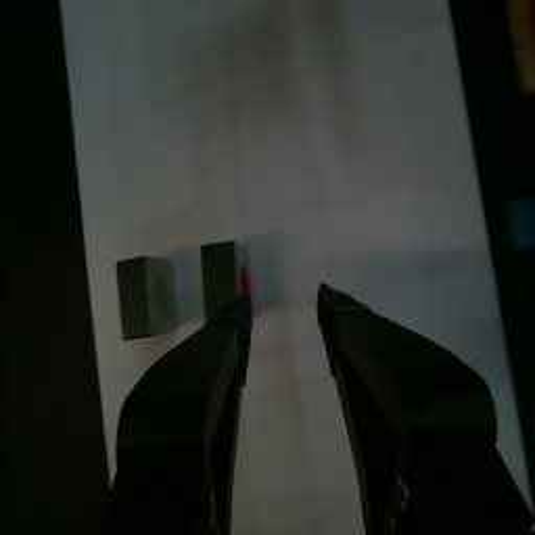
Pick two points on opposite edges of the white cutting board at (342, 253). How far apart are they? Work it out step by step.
Actual size ≈ 27.7 cm
Edge pixels: (90, 279), (485, 239)
Apparent size = √((485 − 90)² + (279 − 239)²) = 397 px
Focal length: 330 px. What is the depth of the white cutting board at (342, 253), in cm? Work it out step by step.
Depth = focal length × actual size ÷ apparent size = 330 × 27.7 ÷ 397 = 23.0 cm
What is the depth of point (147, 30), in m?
0.25
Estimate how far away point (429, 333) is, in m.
0.21
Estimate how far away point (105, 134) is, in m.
0.25
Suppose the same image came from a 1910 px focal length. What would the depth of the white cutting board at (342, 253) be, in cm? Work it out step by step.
Depth = focal length × actual size ÷ apparent size = 1910 × 27.7 ÷ 397 = 133.3 cm
